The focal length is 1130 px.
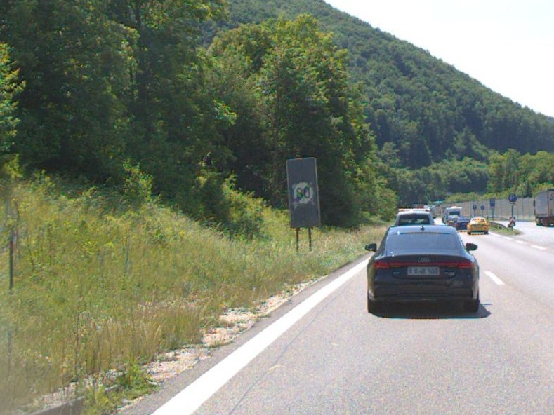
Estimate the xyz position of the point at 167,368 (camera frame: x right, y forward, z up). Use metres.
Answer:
(-1.18, 12.53, -1.67)

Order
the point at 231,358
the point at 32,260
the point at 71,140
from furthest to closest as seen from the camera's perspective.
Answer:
the point at 71,140 > the point at 32,260 > the point at 231,358

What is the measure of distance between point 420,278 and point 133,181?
2244 cm

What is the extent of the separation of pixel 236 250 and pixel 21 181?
7.12 m

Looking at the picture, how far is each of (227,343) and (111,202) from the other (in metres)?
19.4

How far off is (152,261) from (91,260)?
3486mm

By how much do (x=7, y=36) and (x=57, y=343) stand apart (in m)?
24.4

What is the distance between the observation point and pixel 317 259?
34225mm

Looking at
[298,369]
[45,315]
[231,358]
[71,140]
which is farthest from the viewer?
[71,140]

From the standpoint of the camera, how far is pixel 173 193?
41909 millimetres

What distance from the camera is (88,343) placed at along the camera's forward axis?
44.7 feet

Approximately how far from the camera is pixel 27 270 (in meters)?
20.5

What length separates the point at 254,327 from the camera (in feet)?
55.8

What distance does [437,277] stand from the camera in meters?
17.7

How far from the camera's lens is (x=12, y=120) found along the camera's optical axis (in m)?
30.0

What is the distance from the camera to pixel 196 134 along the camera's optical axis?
151ft

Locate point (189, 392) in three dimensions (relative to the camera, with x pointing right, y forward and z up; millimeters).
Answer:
(-775, 10336, -1587)

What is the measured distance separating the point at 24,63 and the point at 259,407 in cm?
2725

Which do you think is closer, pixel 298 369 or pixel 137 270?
pixel 298 369

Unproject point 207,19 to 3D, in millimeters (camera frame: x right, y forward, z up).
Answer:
(-2776, 46575, 7266)

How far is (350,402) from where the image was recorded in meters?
9.53

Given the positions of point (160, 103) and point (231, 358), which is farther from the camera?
point (160, 103)
